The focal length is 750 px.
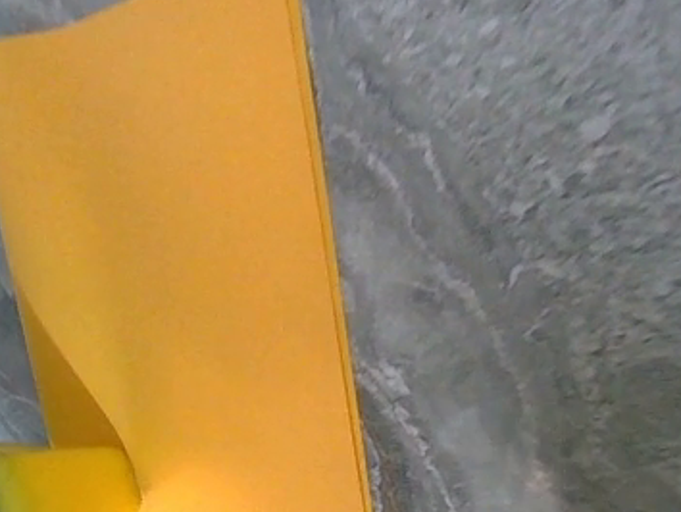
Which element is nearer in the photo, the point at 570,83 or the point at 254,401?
the point at 570,83

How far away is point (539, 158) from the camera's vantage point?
0.090 metres

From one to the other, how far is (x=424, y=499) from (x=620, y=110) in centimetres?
6.5

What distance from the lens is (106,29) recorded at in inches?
5.72

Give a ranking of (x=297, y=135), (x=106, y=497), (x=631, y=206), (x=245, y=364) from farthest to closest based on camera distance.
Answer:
(x=106, y=497), (x=245, y=364), (x=297, y=135), (x=631, y=206)

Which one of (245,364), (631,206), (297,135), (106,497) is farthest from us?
(106,497)

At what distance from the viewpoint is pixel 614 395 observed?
0.089 metres

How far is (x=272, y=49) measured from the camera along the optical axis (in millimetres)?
117

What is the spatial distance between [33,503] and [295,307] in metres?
0.065

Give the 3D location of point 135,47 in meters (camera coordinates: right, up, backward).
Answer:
(-0.037, 0.038, -0.140)

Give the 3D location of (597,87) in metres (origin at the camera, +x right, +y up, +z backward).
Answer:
(0.028, 0.018, -0.083)

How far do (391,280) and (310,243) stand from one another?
0.054 feet

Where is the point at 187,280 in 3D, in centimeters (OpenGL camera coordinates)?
(-2.9, -0.5, -14.3)

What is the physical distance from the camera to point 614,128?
0.083 m

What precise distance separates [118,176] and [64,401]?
0.069 meters

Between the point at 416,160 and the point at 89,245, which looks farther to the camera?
the point at 89,245

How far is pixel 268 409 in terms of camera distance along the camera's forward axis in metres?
0.135

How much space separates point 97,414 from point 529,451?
0.115m

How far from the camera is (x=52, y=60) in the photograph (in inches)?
6.31

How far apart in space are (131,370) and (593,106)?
0.381 ft

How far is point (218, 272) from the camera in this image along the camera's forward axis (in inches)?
5.39

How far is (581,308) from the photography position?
0.089m

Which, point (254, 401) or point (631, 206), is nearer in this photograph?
point (631, 206)
